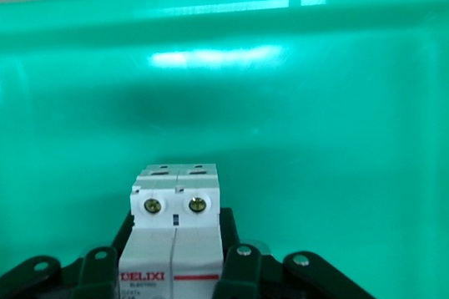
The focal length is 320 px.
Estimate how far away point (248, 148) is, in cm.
20.2
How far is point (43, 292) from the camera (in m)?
0.10
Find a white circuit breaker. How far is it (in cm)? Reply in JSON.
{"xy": [172, 256], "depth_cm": 11.7}
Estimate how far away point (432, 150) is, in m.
0.20
